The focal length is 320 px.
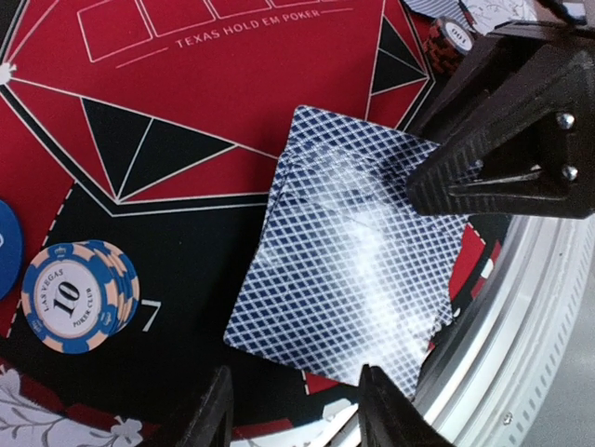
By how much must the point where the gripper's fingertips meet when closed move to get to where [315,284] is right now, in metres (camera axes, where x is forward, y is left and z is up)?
(0.025, -0.007, 0.027)

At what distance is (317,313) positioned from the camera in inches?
4.61

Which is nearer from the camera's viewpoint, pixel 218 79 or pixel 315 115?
pixel 315 115

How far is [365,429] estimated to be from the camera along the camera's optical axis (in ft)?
0.272

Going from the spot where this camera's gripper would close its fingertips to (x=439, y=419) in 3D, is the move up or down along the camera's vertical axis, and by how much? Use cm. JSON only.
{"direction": "down", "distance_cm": 6.8}

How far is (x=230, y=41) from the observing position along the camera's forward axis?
150mm

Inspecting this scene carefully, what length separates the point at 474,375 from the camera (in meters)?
0.164

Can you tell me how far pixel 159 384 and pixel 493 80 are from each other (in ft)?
0.616

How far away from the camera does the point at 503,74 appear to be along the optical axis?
0.105 m

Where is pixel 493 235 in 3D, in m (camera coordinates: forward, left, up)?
(0.183, -0.132, -0.010)

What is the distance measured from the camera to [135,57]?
5.22 inches

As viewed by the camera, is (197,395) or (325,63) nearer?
(197,395)

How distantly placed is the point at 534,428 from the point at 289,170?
288 mm

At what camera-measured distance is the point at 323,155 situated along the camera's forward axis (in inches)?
4.66

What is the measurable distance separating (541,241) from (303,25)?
0.245 m

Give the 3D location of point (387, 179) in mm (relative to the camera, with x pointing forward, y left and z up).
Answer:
(121, -36, 16)

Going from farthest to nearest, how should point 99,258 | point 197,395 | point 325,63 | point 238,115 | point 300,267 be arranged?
point 325,63 → point 238,115 → point 300,267 → point 99,258 → point 197,395

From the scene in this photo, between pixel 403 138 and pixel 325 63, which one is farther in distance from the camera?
pixel 325 63

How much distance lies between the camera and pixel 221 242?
13.1cm

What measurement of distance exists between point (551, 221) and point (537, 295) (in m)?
0.074

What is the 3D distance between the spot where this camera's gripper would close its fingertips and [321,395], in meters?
0.049

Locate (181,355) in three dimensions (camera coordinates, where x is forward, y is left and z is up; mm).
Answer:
(117, 47, -56)

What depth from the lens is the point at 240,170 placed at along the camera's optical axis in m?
0.139

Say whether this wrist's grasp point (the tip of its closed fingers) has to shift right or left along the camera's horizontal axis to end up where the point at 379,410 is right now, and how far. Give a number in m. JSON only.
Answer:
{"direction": "right", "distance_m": 0.022}

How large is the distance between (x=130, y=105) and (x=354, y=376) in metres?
0.155

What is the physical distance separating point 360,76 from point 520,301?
0.632 feet

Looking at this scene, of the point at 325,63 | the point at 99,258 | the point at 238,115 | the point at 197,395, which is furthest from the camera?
the point at 325,63
